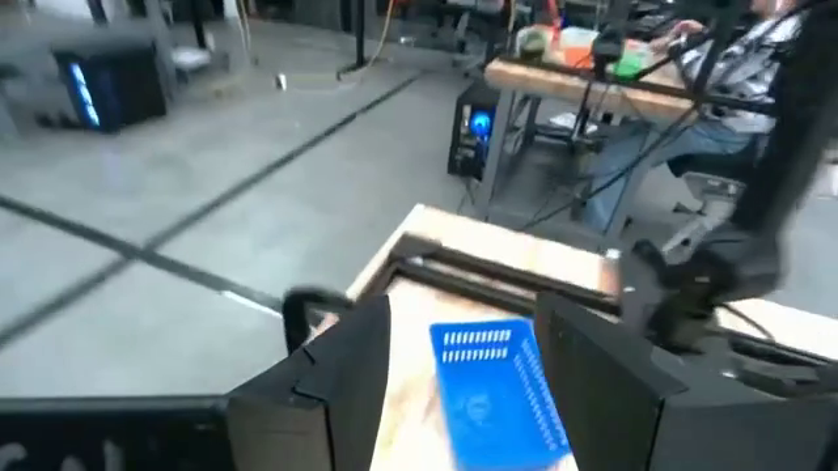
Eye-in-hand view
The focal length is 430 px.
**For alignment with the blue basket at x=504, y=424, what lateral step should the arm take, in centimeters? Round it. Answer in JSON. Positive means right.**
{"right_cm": 7}

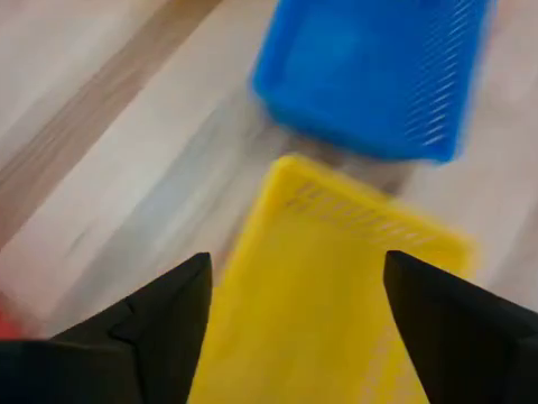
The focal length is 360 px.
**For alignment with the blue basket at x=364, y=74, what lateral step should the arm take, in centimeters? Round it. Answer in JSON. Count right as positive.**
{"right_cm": 6}

